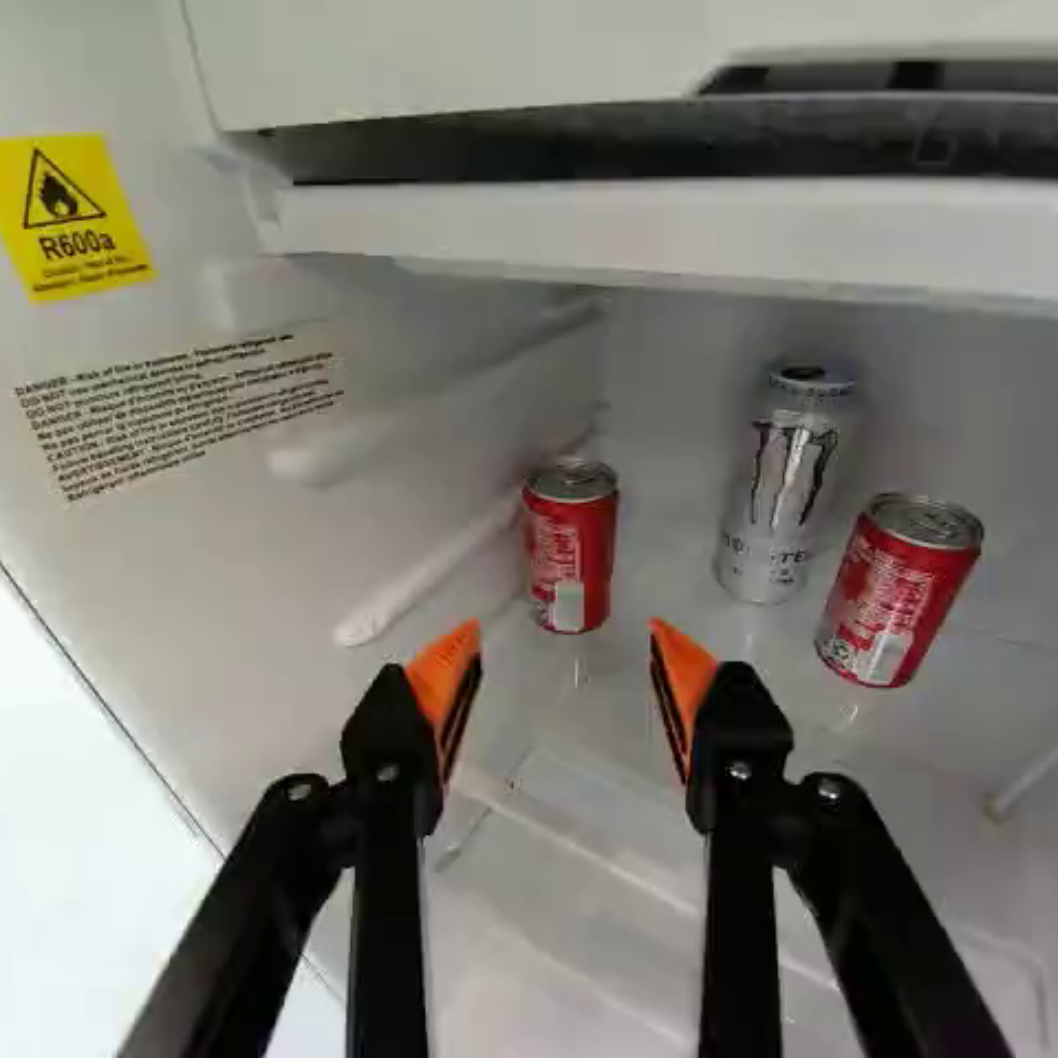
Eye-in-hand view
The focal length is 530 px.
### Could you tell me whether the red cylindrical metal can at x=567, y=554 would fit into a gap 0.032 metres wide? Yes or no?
No.

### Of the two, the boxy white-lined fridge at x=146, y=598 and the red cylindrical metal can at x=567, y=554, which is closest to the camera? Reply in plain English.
Of the boxy white-lined fridge at x=146, y=598 and the red cylindrical metal can at x=567, y=554, nearest the camera position is the boxy white-lined fridge.

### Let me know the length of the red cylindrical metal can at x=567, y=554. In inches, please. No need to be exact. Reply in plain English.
The longest measurement of the red cylindrical metal can at x=567, y=554 is around 4 inches.

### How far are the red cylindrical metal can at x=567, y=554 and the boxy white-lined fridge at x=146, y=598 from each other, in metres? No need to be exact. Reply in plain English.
distance from the red cylindrical metal can at x=567, y=554 to the boxy white-lined fridge at x=146, y=598 is roughly 0.20 metres

